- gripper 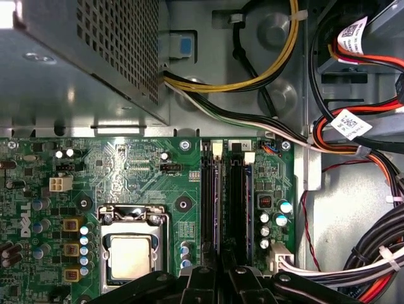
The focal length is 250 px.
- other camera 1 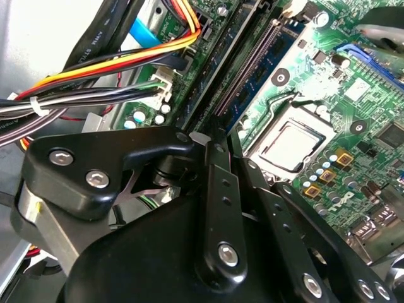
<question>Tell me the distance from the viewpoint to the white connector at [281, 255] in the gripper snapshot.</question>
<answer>0.157 meters.</answer>
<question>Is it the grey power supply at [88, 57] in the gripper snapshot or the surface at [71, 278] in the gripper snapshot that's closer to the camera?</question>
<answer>The grey power supply at [88, 57] in the gripper snapshot.</answer>
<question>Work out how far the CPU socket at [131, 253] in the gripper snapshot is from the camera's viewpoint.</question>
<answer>0.179 meters.</answer>
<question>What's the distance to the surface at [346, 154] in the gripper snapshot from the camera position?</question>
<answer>0.158 meters.</answer>
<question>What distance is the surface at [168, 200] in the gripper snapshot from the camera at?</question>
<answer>0.184 meters.</answer>
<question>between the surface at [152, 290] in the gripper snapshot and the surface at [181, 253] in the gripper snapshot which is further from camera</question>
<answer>The surface at [181, 253] in the gripper snapshot.</answer>
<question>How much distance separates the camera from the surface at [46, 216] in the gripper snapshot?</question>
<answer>0.189 meters.</answer>
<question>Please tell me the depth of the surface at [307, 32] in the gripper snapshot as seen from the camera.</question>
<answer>0.185 meters.</answer>
